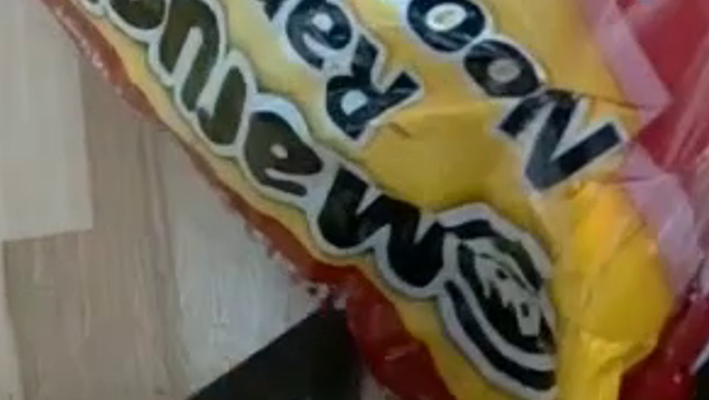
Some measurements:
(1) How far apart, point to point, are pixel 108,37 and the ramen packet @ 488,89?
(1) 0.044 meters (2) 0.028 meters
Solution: 1
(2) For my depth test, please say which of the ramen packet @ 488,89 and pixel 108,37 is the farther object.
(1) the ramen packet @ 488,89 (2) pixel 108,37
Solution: 2
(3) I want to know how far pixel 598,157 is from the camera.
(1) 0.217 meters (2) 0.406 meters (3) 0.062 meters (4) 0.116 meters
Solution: 3
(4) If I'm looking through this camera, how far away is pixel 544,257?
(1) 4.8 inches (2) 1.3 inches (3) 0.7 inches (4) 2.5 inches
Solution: 4
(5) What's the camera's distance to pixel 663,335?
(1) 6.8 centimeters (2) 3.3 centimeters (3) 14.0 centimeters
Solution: 1
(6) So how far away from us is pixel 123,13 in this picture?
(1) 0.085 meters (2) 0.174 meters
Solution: 1
